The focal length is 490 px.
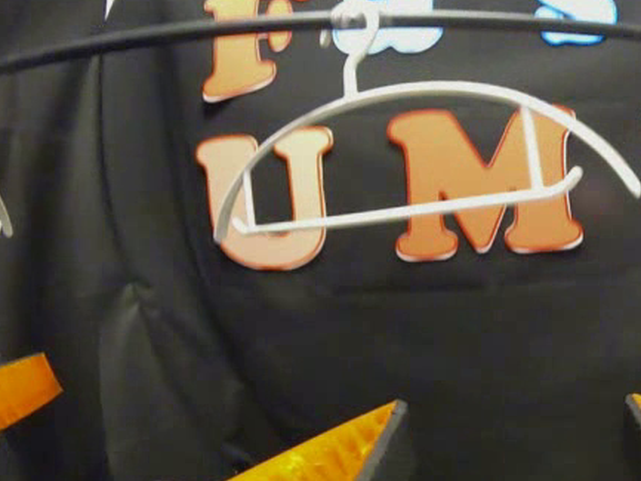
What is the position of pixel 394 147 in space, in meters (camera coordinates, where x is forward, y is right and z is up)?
(0.944, 0.147, 0.215)

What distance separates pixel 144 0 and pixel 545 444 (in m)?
1.52

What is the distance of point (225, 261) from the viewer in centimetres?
103.2

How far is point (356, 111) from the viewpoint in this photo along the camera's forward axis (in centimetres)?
94.7

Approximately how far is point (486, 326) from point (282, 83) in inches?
28.31

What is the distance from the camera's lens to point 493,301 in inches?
33.28

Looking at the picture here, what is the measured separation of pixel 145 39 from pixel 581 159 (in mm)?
787

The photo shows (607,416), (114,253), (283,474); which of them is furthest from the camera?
(114,253)

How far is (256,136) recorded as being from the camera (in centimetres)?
101.7

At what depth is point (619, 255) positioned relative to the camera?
770mm

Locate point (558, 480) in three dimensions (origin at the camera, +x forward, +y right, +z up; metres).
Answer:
(0.819, 0.445, -0.614)

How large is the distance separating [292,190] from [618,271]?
677 mm

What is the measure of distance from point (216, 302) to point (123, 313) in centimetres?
22.2

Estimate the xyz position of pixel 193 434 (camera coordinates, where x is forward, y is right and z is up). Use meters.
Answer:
(0.993, -0.335, -0.494)

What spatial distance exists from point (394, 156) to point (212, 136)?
424 millimetres

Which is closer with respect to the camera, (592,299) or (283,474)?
(283,474)

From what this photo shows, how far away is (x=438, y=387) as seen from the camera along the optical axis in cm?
88.9

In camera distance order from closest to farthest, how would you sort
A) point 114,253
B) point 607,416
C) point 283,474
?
point 283,474, point 607,416, point 114,253

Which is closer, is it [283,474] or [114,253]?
[283,474]

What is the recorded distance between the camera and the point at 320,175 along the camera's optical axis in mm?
970

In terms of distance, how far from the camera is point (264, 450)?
1.02 metres

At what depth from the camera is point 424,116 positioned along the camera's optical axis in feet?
2.97

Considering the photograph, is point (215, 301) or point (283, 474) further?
point (215, 301)
